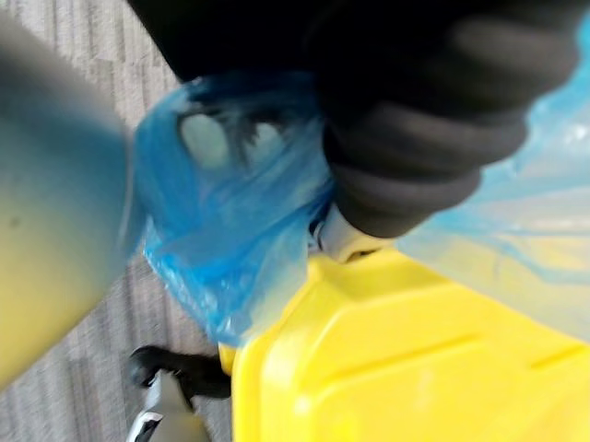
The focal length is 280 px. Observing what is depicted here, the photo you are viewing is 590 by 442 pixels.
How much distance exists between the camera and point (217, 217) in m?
0.104

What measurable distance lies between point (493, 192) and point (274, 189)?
0.133 m

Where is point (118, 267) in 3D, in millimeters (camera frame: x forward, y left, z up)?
(121, 80, -17)

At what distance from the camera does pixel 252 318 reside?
13.1 centimetres

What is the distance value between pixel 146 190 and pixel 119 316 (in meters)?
0.510

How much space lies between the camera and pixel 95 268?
0.351 ft

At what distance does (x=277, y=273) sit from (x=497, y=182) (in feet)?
0.439

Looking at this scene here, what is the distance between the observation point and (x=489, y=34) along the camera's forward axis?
1.53 inches

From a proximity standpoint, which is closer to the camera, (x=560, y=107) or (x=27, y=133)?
(x=27, y=133)

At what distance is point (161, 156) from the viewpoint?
0.311ft

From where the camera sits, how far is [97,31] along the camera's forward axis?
1.562 feet

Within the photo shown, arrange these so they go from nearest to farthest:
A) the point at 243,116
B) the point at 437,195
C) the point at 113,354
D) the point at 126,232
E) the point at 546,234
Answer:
the point at 437,195 < the point at 243,116 < the point at 126,232 < the point at 546,234 < the point at 113,354

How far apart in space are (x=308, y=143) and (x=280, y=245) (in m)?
0.044

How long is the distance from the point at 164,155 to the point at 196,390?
1.771ft

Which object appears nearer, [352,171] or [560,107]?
[352,171]

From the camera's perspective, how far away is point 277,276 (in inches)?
4.84

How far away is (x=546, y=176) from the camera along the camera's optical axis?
0.520 feet

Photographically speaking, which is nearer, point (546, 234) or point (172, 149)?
point (172, 149)

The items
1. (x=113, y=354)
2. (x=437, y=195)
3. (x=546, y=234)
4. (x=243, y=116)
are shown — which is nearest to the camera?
(x=437, y=195)

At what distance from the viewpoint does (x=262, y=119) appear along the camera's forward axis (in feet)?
0.278

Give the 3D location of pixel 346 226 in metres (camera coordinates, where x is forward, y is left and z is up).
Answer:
(0.086, -0.013, 0.000)

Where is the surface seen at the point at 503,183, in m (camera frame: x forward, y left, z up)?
(0.159, -0.113, 0.025)

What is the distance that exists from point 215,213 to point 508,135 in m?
0.088
